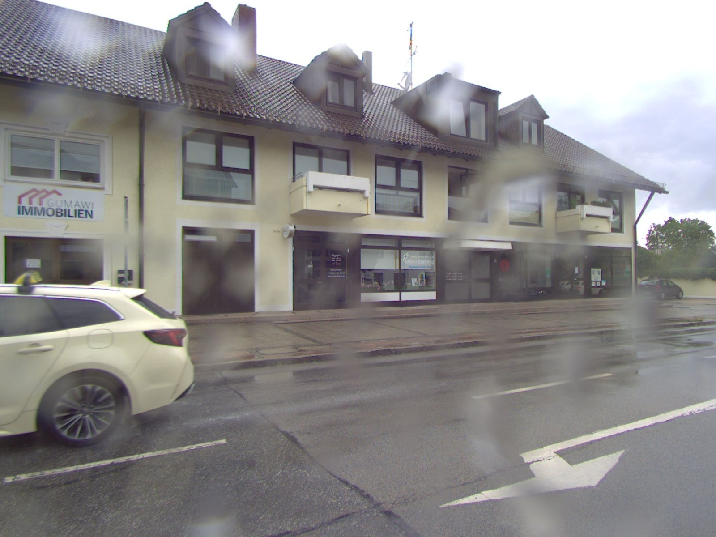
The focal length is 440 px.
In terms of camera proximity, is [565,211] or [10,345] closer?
[10,345]

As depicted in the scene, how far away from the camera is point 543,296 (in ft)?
66.6

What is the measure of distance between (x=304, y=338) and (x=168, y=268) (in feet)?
18.4

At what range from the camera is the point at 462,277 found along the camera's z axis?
60.7 feet

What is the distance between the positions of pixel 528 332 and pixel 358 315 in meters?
5.32

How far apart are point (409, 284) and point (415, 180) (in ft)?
13.3

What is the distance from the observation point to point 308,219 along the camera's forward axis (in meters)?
15.3

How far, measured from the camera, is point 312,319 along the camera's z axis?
13.4 m

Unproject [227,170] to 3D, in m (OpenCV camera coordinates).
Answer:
(-4.14, -3.00, 14.09)

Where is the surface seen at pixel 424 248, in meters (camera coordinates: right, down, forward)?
(2.71, -0.81, 18.00)

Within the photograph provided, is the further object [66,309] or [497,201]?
[497,201]

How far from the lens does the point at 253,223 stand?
14.4 m

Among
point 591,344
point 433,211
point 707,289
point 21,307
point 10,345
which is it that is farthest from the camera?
point 707,289

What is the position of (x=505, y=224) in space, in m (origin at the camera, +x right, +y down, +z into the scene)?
(6.69, -1.91, 19.81)

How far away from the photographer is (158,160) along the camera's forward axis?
13074 mm

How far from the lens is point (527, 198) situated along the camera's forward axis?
20838 millimetres

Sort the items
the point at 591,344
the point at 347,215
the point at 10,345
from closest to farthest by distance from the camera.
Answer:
the point at 10,345
the point at 591,344
the point at 347,215

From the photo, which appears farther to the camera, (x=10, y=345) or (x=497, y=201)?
(x=497, y=201)

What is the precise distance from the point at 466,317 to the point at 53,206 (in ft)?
40.3

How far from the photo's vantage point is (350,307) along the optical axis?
15.1 metres

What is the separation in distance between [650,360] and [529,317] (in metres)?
7.22

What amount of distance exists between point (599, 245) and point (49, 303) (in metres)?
25.3

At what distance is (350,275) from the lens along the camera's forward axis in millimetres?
16049
